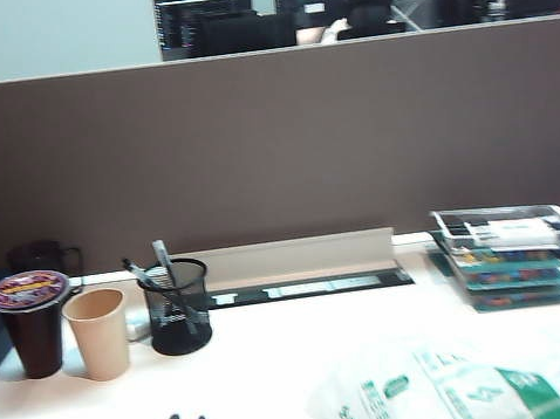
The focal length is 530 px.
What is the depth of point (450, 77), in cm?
79.3
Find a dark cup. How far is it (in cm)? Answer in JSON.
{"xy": [29, 297], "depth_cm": 62.6}
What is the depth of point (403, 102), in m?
0.802
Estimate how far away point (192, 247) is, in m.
0.868
